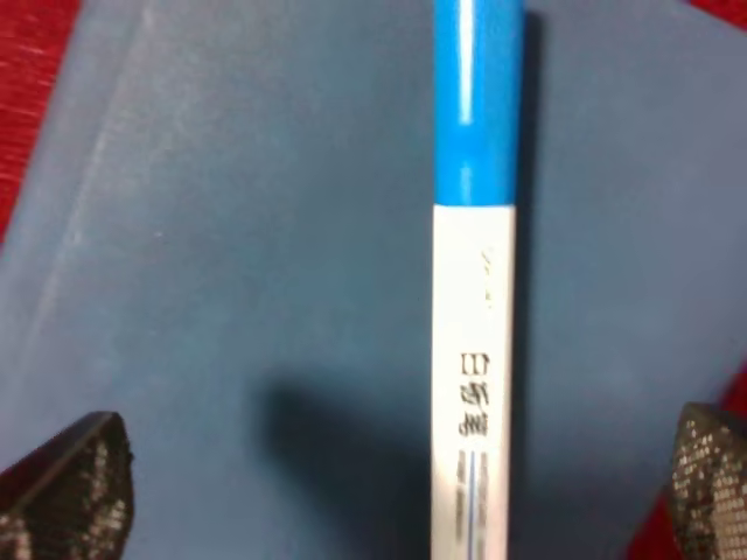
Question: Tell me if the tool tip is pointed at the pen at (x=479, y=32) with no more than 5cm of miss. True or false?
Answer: False.

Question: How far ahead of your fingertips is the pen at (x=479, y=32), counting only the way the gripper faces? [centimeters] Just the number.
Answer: 2.9

